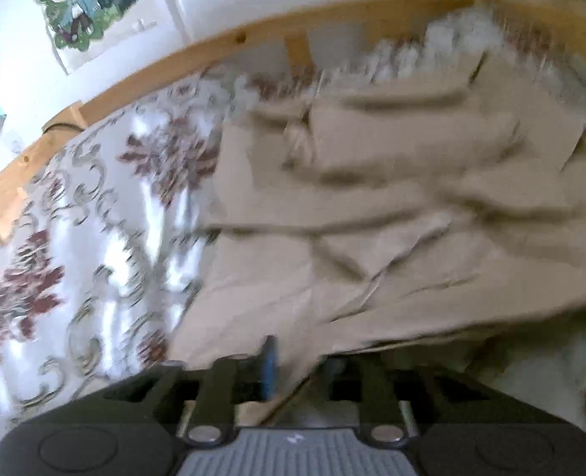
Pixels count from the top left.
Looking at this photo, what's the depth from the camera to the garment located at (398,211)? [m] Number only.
0.295
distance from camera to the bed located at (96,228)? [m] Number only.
0.327
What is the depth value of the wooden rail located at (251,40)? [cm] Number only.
55.5
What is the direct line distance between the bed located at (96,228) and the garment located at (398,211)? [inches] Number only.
13.6
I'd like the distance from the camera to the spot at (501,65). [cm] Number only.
40.2
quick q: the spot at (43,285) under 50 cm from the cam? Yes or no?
Yes
